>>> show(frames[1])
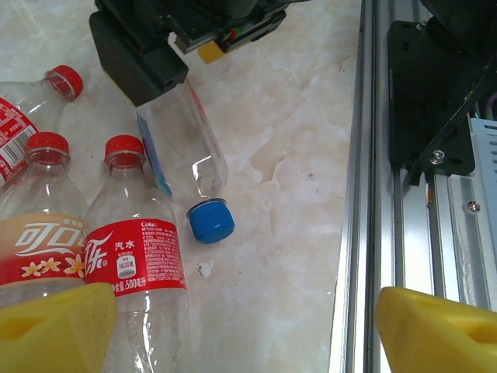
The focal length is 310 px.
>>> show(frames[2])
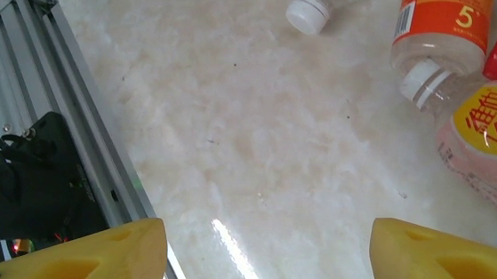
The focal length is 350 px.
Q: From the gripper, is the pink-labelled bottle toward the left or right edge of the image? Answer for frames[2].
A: Right
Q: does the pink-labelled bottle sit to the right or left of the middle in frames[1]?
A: Left
